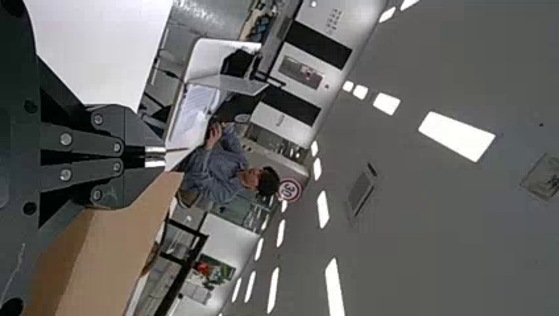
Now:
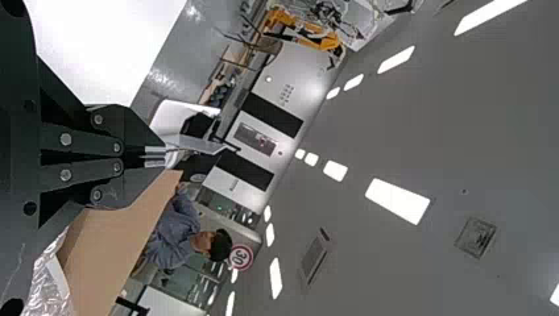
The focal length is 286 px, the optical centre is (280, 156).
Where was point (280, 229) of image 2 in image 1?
[327, 164]
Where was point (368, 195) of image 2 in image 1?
[422, 130]
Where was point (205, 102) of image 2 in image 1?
[246, 35]
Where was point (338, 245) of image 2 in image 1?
[385, 181]
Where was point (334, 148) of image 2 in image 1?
[386, 80]
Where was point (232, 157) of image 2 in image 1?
[277, 92]
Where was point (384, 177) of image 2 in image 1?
[441, 110]
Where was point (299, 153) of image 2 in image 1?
[348, 85]
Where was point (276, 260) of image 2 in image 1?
[323, 192]
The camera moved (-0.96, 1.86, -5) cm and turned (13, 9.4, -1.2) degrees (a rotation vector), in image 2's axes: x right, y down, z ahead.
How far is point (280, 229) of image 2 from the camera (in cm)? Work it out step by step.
Same point in image 1: (327, 164)
Lens distortion: small
With the camera's turn undone = (327, 164) rotated by (-13, -9.4, 1.2) degrees = (279, 231)
Parallax in y = 231 − 229 = 2 px, too small to triangulate
Estimated depth ≈ 683.2 cm
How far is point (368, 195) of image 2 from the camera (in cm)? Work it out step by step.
Same point in image 1: (422, 130)
Lens distortion: small
With the camera's turn undone = (422, 130) rotated by (-13, -9.4, 1.2) degrees = (368, 197)
Parallax in y = 197 − 195 = 2 px, too small to triangulate
Estimated depth ≈ 371.2 cm
